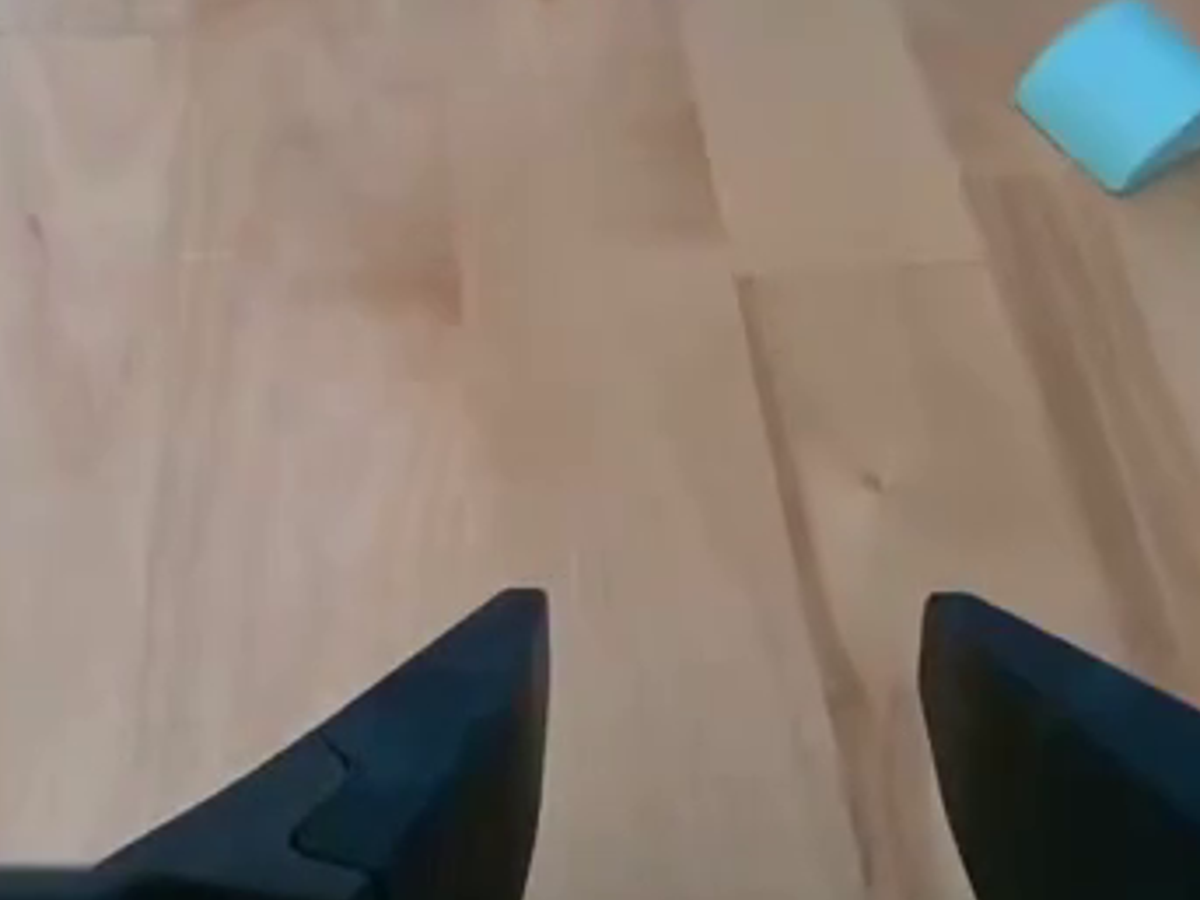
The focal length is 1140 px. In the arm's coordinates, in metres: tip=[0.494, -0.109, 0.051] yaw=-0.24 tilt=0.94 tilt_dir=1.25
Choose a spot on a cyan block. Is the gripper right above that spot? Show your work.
Cyan block: pixel (1131, 99)
Spot straight below the gripper: (667, 811)
Error right in the picture ≈ 0.087 m
Error up in the picture ≈ 0.128 m
Picture right, in the arm's axes = (cos(yaw), sin(yaw)) = (cos(-0.24), sin(-0.24)) = (0.971, -0.238)
Picture up, in the arm's axes = (-sin(yaw), cos(yaw)) = (0.238, 0.971)
Move = error right * picture right + error up * picture up = 0.087 * (0.971, -0.238) + 0.128 * (0.238, 0.971) = (0.115, 0.104) m
Goal = tip + move = (0.494, -0.109) + (0.115, 0.104) = (0.609, -0.005) m
Length of the move = sqrt(0.115^2 + 0.104^2) = 0.155 m
Lined up (within 0.02 m)? 0.155 >= 0.02, so no
